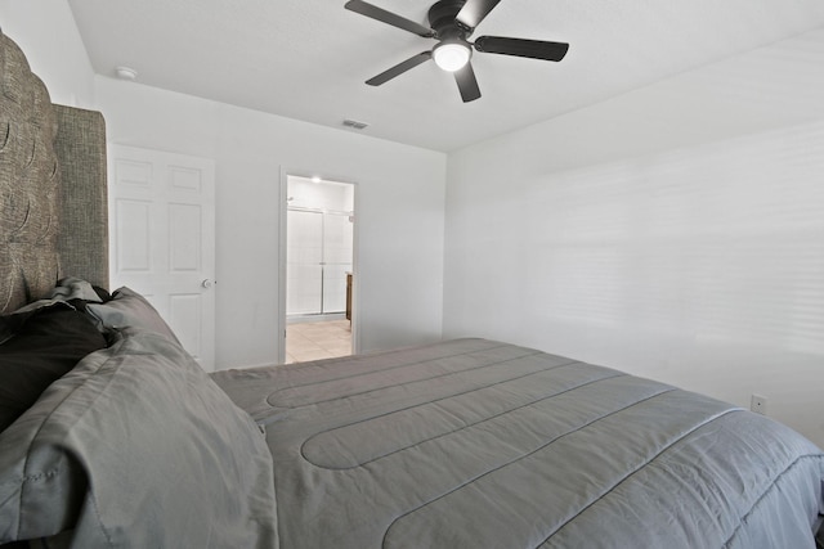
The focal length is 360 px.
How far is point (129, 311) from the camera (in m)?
1.065
